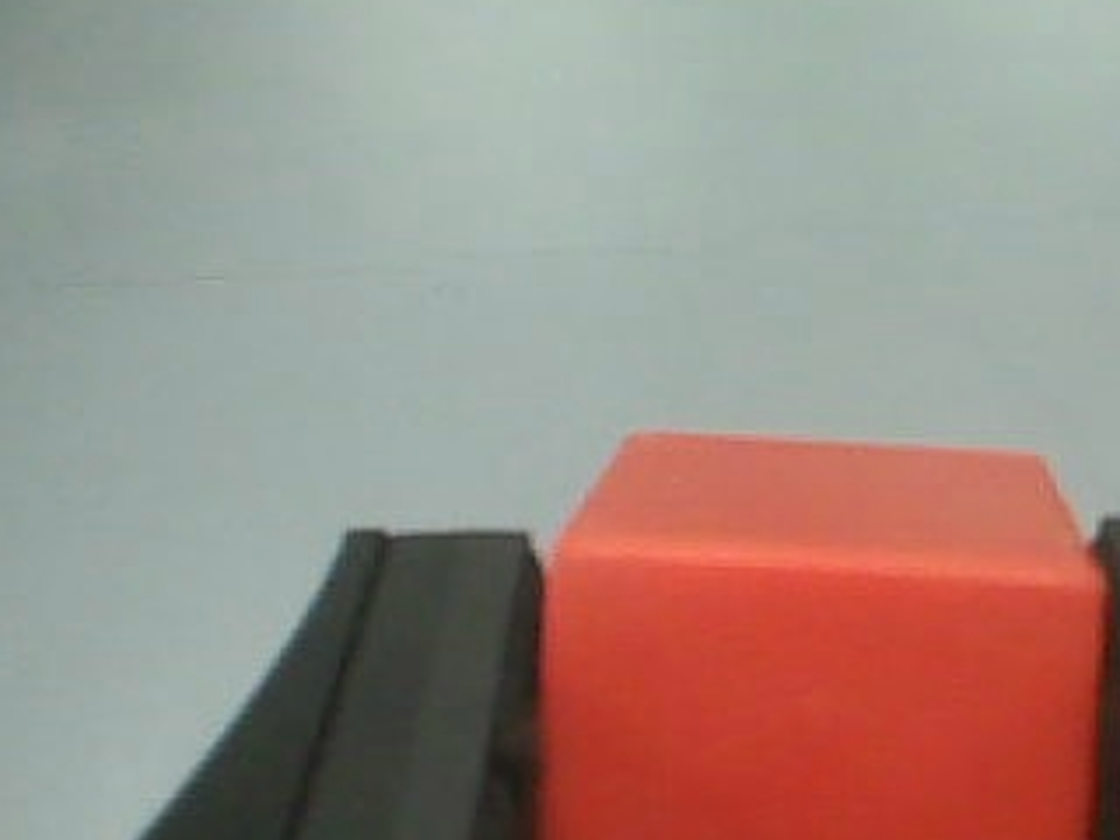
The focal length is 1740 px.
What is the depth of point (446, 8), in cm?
184.1
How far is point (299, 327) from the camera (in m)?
1.523
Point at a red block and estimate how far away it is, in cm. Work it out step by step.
Location: (824, 652)
Edges: (542, 750), (1095, 772)
Apparent size = √((1095 − 542)² + (772 − 750)²) = 553 px
Physical size ≈ 3.3 cm
Depth = focal length × physical size / apparent size = 1740 × 3.3 / 553 = 10.4 cm
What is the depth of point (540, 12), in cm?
181.1
